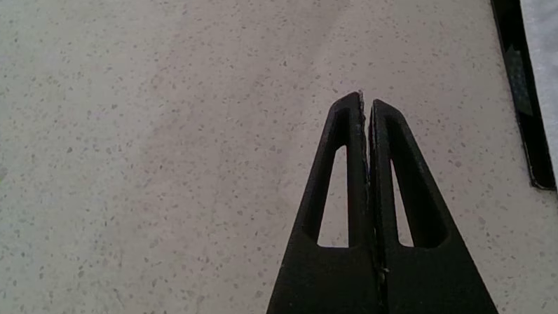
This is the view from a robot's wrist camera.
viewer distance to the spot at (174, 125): 35.9 centimeters
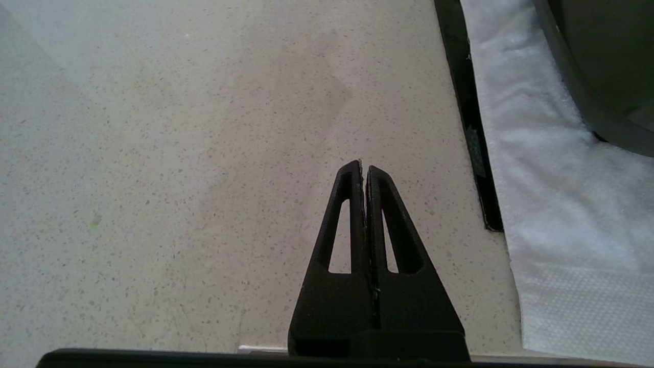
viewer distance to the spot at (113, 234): 32.7 centimeters
